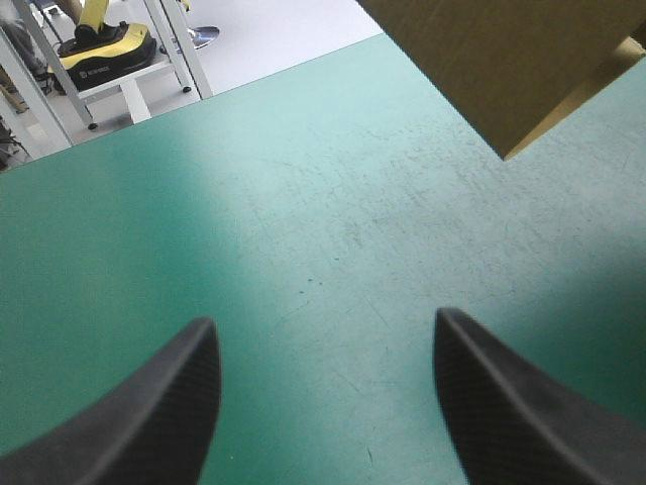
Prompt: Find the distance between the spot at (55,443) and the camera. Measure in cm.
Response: roughly 7.0 cm

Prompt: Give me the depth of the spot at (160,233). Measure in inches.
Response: roughly 19.9 in

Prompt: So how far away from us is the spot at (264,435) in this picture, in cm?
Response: roughly 31.4 cm

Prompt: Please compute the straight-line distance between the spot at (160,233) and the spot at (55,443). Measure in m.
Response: roughly 0.452 m

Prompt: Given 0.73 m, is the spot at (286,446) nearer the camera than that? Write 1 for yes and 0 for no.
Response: 1

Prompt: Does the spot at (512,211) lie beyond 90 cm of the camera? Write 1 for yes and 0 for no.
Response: 0

